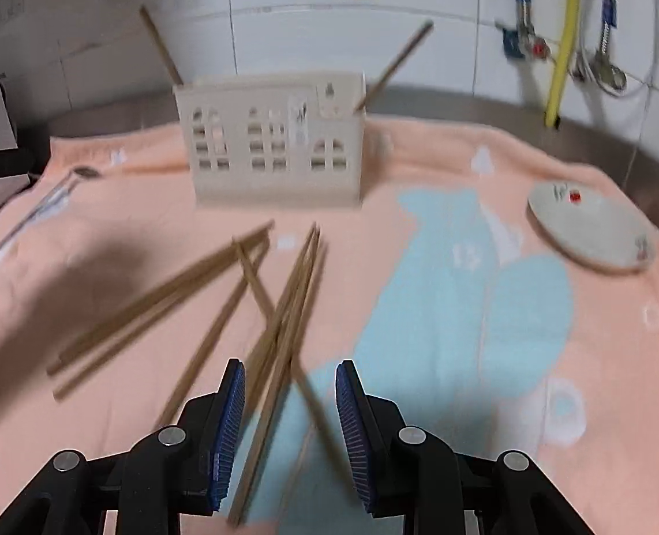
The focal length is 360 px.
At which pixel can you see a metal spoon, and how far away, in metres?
(86,173), 0.431 metres

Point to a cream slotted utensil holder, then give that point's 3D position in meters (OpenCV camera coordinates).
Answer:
[274, 146], at (-0.053, -0.121, 0.339)

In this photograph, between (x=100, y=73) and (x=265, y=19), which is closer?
(x=265, y=19)

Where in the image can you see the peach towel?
(606, 409)

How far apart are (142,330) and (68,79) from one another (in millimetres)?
522

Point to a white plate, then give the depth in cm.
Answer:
[588, 230], 36.2 cm

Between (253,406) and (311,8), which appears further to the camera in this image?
(311,8)

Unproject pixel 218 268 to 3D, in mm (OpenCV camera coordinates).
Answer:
(-96, 1, 301)

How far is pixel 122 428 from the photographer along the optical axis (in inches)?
7.02

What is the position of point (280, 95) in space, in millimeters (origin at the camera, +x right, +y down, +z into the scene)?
(-42, -161, 303)

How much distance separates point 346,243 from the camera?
336 millimetres

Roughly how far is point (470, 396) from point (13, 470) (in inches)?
12.27

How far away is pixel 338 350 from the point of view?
9.37 inches

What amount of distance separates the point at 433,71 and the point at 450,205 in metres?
0.188

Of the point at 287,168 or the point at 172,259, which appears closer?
the point at 172,259

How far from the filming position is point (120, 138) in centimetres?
47.3

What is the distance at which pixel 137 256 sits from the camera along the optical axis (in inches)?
12.32

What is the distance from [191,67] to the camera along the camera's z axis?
0.430 meters

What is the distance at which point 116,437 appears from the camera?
17.2cm

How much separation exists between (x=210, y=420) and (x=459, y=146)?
46.1cm

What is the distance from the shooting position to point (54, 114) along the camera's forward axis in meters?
0.469
